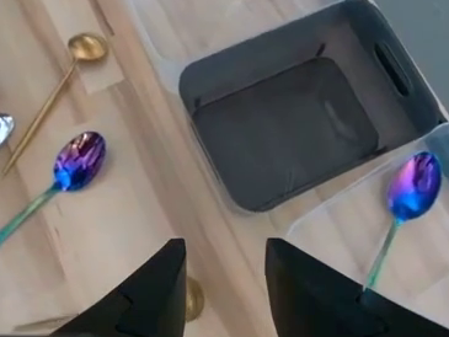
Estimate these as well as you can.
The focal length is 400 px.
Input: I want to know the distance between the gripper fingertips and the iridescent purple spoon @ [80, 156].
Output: The fingertips are 292 mm from the iridescent purple spoon @ [80, 156].
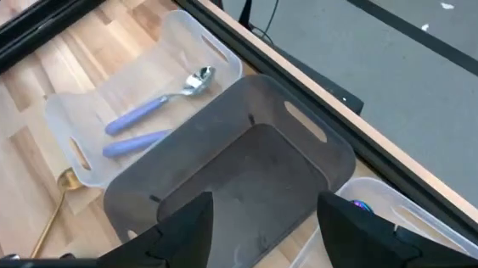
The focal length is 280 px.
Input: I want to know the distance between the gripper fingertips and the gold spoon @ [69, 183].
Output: The fingertips are 334 mm from the gold spoon @ [69, 183].
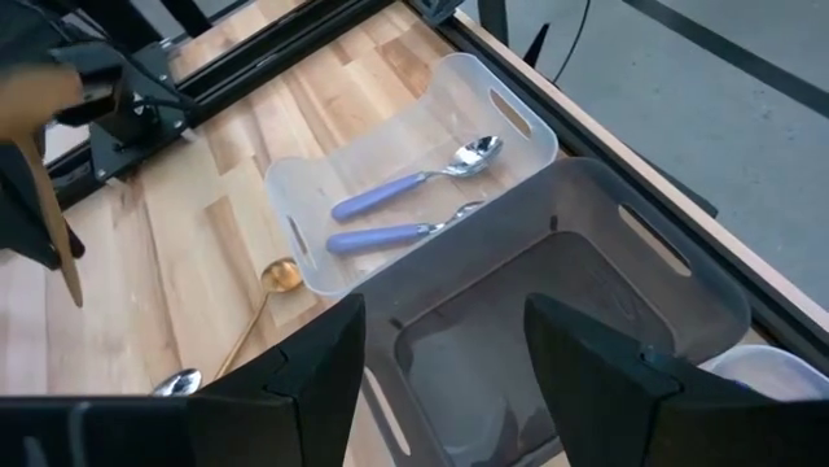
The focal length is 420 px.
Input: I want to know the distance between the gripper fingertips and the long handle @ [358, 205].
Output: The fingertips are 288 mm from the long handle @ [358, 205].
